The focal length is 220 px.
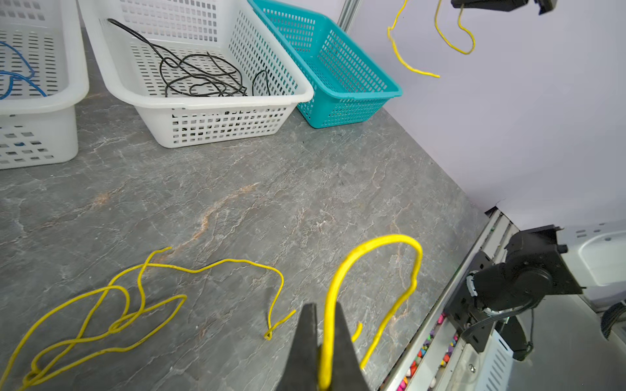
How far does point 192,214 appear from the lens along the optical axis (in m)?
0.286

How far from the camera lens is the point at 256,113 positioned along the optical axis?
335 millimetres

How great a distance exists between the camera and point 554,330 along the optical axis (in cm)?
42.3

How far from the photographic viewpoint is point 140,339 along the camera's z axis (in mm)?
205

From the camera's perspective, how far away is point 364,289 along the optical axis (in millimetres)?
319

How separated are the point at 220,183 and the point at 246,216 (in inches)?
2.52

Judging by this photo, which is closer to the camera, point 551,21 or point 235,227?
point 235,227

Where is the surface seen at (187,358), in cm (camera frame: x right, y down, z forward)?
(-12.4, 14.8, 21.0)

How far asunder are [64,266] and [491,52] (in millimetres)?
832

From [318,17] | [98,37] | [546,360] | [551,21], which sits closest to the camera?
[98,37]

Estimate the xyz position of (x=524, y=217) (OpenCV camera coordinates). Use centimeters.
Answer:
(54.3, 6.1, 57.6)

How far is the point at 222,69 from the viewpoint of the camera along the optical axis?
0.465 metres

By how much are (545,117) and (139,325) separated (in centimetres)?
79.6

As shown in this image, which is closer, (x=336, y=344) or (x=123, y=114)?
(x=336, y=344)

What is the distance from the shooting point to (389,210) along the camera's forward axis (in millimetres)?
435

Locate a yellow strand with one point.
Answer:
(375,241)

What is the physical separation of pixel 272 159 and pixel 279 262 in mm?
177

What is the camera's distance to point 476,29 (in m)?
0.539
